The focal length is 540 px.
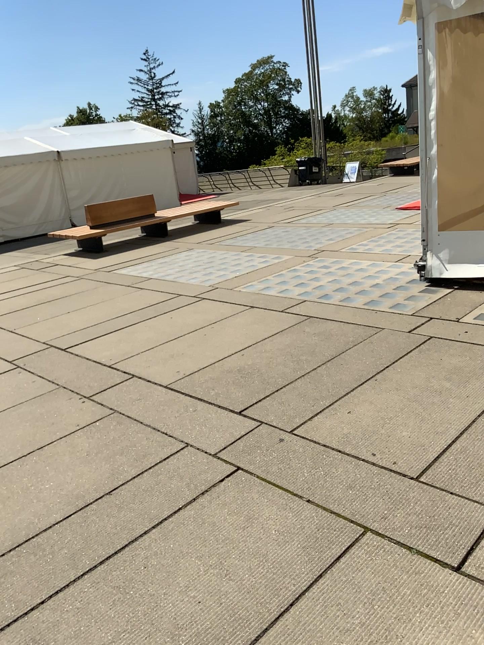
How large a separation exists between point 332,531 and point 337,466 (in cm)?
46

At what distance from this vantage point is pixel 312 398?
11.0 feet

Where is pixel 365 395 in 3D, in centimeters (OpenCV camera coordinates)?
(76, 49, 330)

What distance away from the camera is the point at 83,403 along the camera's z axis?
370cm

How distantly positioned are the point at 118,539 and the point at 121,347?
8.34 feet

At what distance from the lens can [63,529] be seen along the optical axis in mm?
2412

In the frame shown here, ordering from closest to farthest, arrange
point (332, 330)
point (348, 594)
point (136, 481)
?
point (348, 594) → point (136, 481) → point (332, 330)

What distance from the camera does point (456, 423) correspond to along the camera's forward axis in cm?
285

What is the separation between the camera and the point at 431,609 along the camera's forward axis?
180 cm

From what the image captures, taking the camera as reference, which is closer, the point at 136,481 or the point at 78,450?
the point at 136,481

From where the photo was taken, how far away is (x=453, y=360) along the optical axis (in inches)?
142

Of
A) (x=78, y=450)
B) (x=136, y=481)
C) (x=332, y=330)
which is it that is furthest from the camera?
(x=332, y=330)

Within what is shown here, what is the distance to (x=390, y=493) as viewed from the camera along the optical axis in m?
2.38

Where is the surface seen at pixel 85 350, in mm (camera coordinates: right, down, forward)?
(-1366, 307, 4750)

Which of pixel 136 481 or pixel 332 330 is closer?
pixel 136 481

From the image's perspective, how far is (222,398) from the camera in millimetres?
3482

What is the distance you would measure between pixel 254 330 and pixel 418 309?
4.72 ft

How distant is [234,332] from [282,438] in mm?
1878

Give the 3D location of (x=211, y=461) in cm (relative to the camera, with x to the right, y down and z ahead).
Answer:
(-15, 76, 281)

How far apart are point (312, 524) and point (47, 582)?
1.08 metres

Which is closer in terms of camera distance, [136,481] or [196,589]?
[196,589]

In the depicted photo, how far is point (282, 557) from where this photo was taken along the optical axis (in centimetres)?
210

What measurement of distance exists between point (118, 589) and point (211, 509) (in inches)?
21.5
